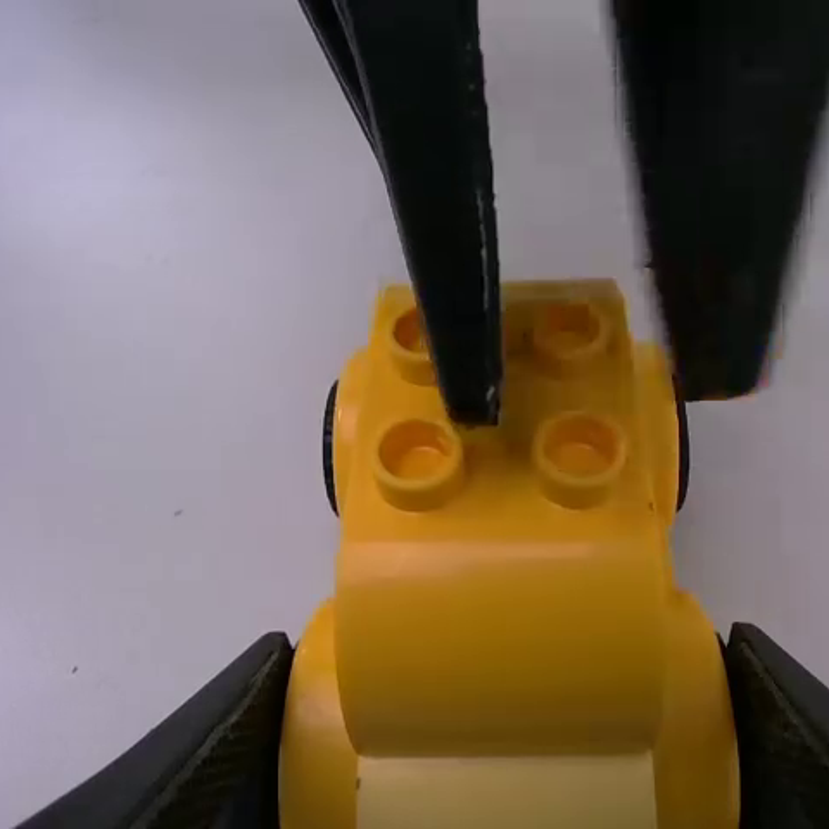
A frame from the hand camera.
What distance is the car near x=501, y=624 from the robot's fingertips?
Looks like 2.8 centimetres.
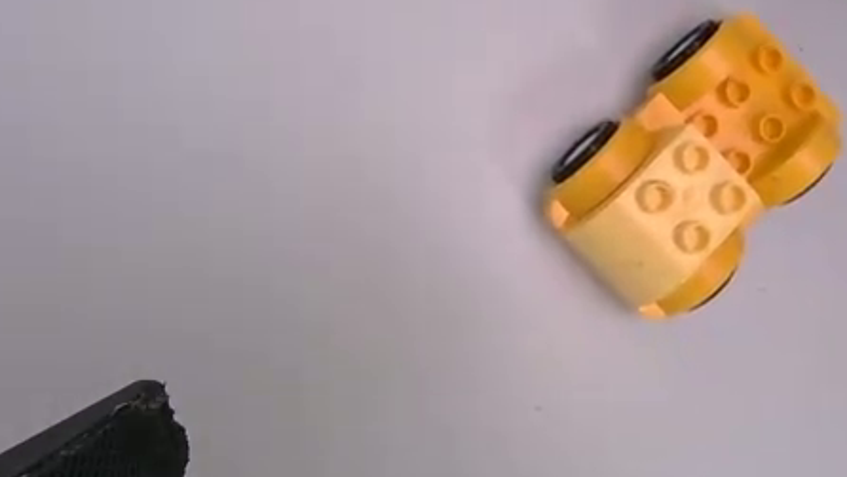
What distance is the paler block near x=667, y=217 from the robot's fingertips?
Looks like 12.5 centimetres.
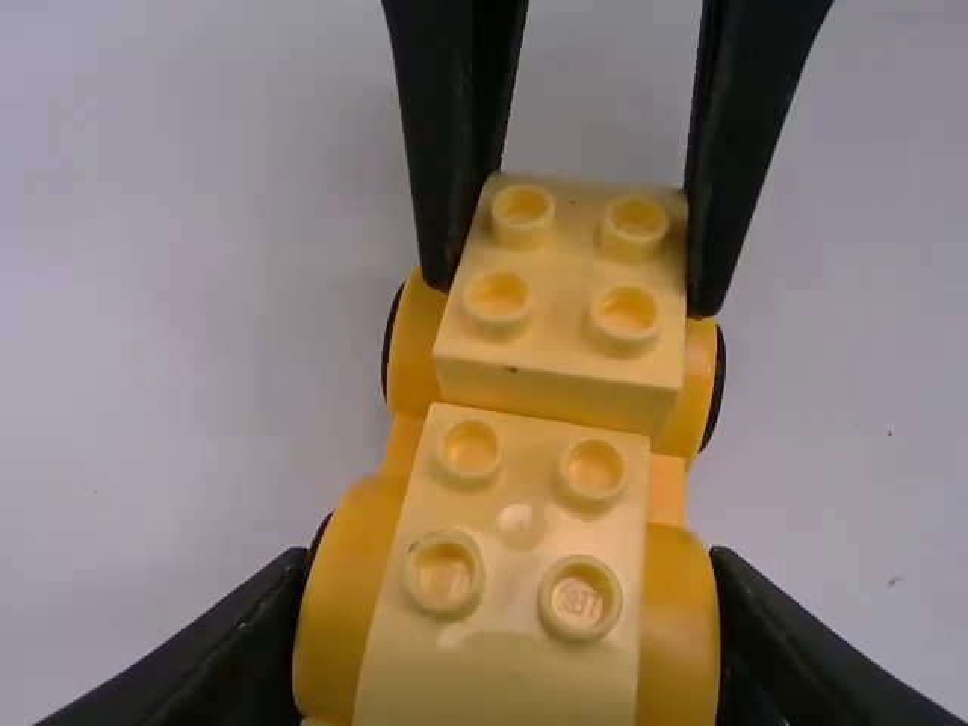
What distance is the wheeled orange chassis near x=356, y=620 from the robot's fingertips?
Looks like 2.7 centimetres.
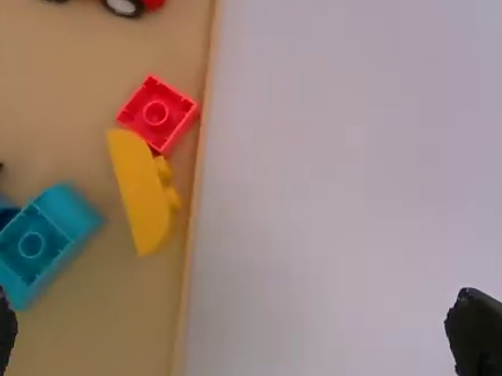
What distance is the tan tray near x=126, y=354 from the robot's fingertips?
Looks like 16.0 centimetres.
